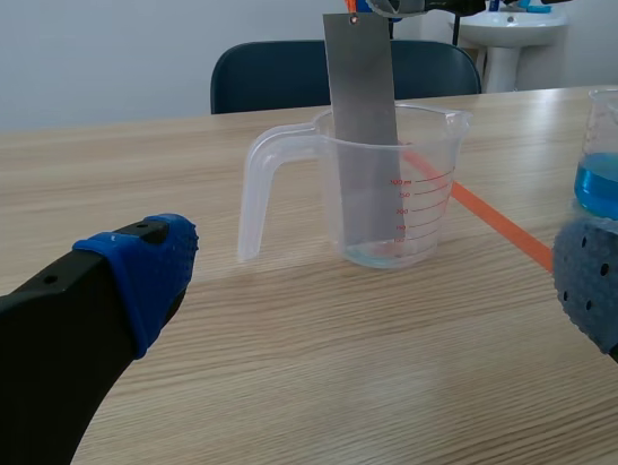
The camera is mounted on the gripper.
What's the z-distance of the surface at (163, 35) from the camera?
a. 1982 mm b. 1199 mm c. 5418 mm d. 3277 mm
b.
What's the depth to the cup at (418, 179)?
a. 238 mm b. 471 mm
a.
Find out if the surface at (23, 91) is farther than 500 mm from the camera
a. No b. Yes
b.
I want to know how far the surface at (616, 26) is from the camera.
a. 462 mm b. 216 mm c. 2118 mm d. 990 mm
c.
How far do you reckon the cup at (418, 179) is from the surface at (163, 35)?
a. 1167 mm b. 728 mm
a.
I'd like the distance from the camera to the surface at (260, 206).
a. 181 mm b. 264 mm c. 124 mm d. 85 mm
b.
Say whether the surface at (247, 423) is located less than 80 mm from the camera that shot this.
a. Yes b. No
b.
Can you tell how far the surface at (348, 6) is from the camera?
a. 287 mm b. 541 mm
a.
